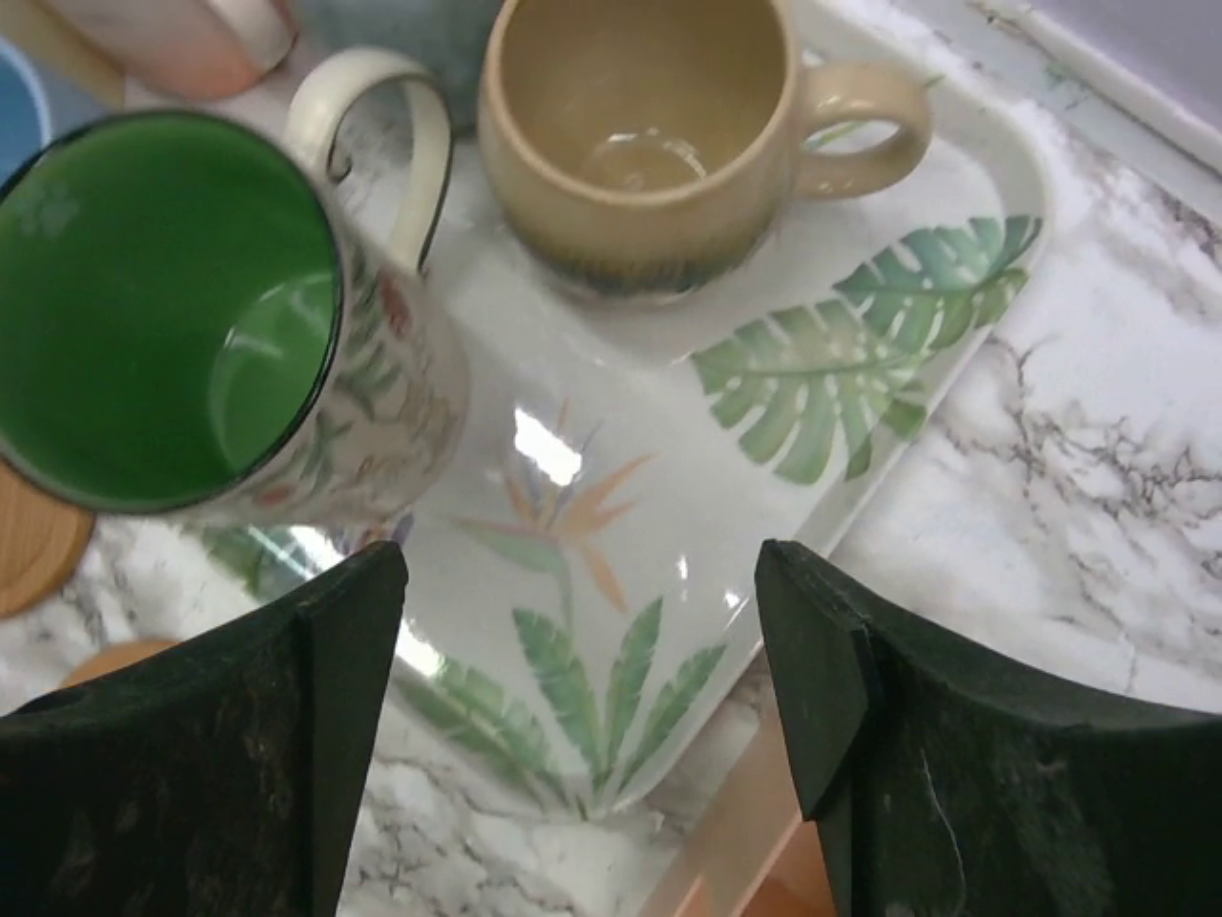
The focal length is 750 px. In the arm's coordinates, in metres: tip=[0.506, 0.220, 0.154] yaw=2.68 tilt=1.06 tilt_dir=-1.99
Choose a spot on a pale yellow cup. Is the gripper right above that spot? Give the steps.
Pale yellow cup: pixel (646, 125)
Where the gripper would land: (618, 574)
Offset right in the picture ≈ 0.014 m
Offset up in the picture ≈ 0.154 m
Picture right, in the arm's axes = (cos(yaw), sin(yaw)) = (cos(2.68), sin(2.68)) = (-0.895, 0.445)
Picture up, in the arm's axes = (-sin(yaw), cos(yaw)) = (-0.445, -0.895)
Move = offset right × picture right + offset up × picture up = 0.014 × (-0.895, 0.445) + 0.154 × (-0.445, -0.895) = (-0.081, -0.132) m
Goal = tip + move = (0.506, 0.220) + (-0.081, -0.132) = (0.425, 0.088) m
Distance to move = √((-0.081)² + (-0.132)²) = 0.155 m
Lined up (within 0.02 m)? 0.155 ≥ 0.02, so no
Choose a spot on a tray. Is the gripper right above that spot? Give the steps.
Tray: pixel (638, 447)
Where the gripper would land: (618, 574)
Offset right in the picture ≈ 0.009 m
Offset up in the picture ≈ 0.046 m
Picture right, in the arm's axes = (cos(yaw), sin(yaw)) = (cos(2.68), sin(2.68)) = (-0.895, 0.445)
Picture up, in the arm's axes = (-sin(yaw), cos(yaw)) = (-0.445, -0.895)
Move = offset right × picture right + offset up × picture up = 0.009 × (-0.895, 0.445) + 0.046 × (-0.445, -0.895) = (-0.029, -0.037) m
Goal = tip + move = (0.506, 0.220) + (-0.029, -0.037) = (0.477, 0.183) m
Distance to move = √((-0.029)² + (-0.037)²) = 0.047 m
Lined up (within 0.02 m)? 0.047 ≥ 0.02, so no
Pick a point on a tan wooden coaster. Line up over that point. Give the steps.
Tan wooden coaster: pixel (44, 533)
Where the gripper would land: (618, 574)
Offset right in the picture ≈ -0.224 m
Offset up in the picture ≈ 0.018 m
Picture right, in the arm's axes = (cos(yaw), sin(yaw)) = (cos(2.68), sin(2.68)) = (-0.895, 0.445)
Picture up, in the arm's axes = (-sin(yaw), cos(yaw)) = (-0.445, -0.895)
Move = offset right × picture right + offset up × picture up = -0.224 × (-0.895, 0.445) + 0.018 × (-0.445, -0.895) = (0.192, -0.116) m
Goal = tip + move = (0.506, 0.220) + (0.192, -0.116) = (0.698, 0.104) m
Distance to move = √(0.192² + (-0.116)²) = 0.224 m
Already lined up (within 0.02 m)? 0.224 ≥ 0.02, so no
